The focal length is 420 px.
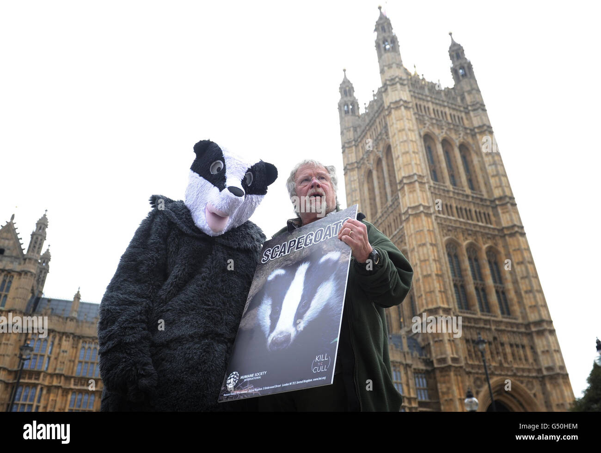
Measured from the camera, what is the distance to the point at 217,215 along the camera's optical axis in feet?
9.10

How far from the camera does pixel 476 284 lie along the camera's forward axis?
105 feet

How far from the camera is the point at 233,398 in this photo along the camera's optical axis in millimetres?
2111

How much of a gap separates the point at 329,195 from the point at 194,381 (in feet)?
4.63

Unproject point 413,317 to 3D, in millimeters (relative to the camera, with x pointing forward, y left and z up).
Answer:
(30672, -8180, -6585)

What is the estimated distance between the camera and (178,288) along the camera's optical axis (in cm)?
256

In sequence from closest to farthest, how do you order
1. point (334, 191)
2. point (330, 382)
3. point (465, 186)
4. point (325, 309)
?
1. point (330, 382)
2. point (325, 309)
3. point (334, 191)
4. point (465, 186)

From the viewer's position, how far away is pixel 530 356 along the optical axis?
2962 cm

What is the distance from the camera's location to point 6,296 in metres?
21.7

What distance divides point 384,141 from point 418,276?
14185 millimetres

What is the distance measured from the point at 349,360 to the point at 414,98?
4010cm

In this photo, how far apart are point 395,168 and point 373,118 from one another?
841 cm

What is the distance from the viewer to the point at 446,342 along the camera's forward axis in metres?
26.9

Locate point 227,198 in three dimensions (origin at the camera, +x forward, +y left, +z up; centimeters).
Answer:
(272, 47, 18)

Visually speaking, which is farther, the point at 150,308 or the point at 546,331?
the point at 546,331

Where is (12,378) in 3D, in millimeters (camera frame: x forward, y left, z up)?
(19625, 13381, -7072)

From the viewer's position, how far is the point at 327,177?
2.89m

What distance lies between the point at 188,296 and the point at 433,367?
89.6 ft

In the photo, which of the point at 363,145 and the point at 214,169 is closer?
the point at 214,169

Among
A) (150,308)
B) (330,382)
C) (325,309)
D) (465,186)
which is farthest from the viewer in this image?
(465,186)

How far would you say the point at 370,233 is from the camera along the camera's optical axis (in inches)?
99.4

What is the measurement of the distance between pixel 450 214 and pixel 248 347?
1343 inches

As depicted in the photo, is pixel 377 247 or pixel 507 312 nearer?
pixel 377 247
